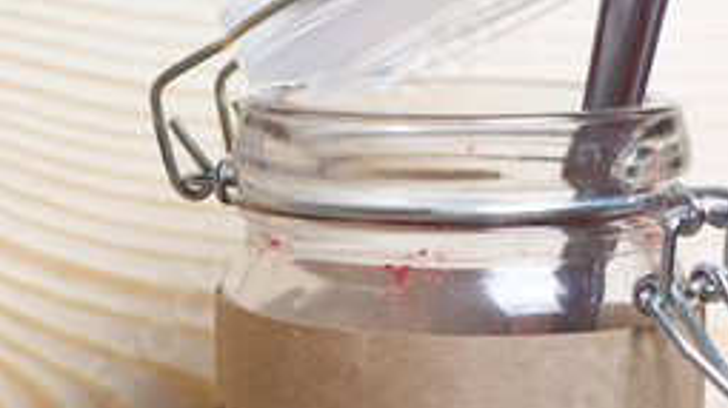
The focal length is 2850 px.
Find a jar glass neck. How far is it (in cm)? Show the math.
Location: (452, 155)
Edges: (235, 149), (686, 155)
Span in pixels = √((686 - 235)² + (155 - 149)²) = 451 px
Physical span ≈ 7.7 cm
Distance from the camera = focal length × physical span / span in pixels = 2850 × 7.7 / 451 = 48.7 cm
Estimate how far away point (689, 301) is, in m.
0.488
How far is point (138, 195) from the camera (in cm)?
58.1
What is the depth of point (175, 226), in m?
0.582
